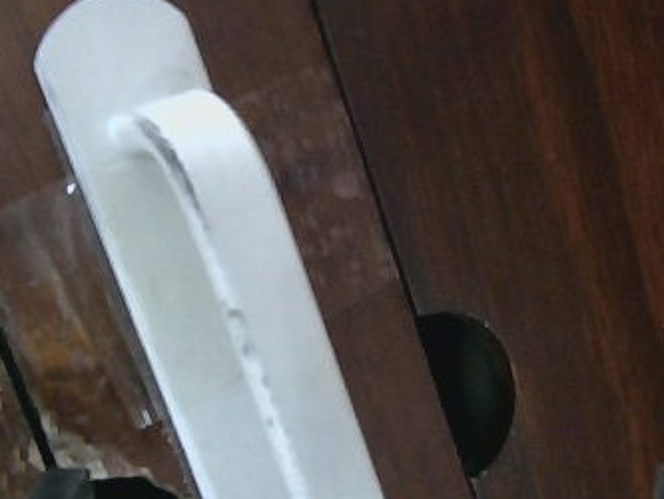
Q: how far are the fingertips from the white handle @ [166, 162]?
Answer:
63 mm
